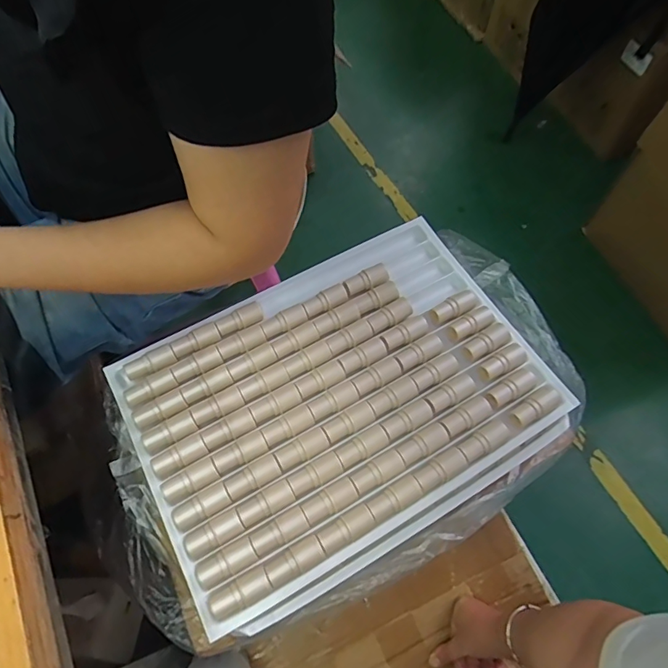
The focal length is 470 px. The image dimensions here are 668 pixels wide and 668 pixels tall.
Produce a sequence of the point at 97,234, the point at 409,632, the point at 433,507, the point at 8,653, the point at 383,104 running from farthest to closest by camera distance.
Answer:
the point at 383,104, the point at 409,632, the point at 433,507, the point at 97,234, the point at 8,653

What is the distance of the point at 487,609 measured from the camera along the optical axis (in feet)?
2.028

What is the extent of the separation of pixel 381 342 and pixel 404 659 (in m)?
0.422

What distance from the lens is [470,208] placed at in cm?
139.0

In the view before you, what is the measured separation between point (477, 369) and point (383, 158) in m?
1.228

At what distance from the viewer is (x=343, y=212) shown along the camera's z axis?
1.429 m

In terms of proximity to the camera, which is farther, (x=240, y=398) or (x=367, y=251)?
(x=367, y=251)

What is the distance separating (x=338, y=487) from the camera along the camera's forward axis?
18.96 inches

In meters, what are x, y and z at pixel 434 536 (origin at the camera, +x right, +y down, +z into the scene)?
(0.111, 0.224, 0.522)

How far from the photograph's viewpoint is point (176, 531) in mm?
468

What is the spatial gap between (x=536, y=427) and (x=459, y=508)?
0.409 ft

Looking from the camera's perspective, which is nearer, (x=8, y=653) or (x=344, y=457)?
(x=8, y=653)

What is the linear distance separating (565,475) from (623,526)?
145 mm

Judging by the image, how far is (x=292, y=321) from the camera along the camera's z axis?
57.0 centimetres

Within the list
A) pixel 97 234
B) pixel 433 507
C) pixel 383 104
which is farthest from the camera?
pixel 383 104

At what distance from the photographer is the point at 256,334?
22.00 inches

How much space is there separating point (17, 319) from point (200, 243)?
0.256m

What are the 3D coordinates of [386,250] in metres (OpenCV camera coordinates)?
(0.070, -0.113, 0.633)

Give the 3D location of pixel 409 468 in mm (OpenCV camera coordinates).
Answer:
(79, 141, 495)

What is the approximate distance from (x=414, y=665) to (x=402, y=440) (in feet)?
1.104

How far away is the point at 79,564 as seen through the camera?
0.671 meters

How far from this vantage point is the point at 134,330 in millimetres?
566

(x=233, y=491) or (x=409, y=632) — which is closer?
(x=233, y=491)
